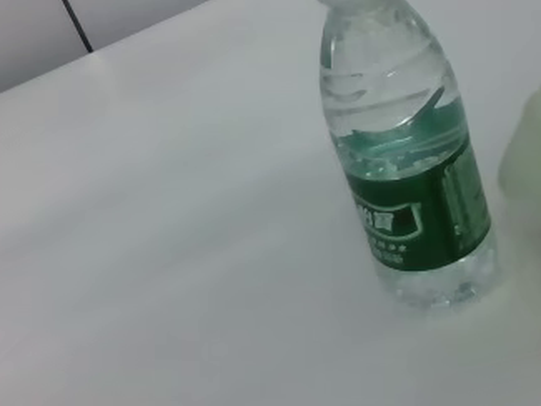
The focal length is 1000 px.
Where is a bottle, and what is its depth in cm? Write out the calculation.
Location: (390, 89)
Opposite edges: (332, 135), (460, 99)
Size in the image = √((460 - 332)² + (135 - 99)²) = 133 px
Actual size ≈ 5.7 cm
Depth = focal length × actual size / size in the image = 1000 × 5.7 / 133 = 42.9 cm
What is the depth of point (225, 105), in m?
0.697
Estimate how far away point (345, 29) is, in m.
0.404
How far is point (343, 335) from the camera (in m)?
0.480
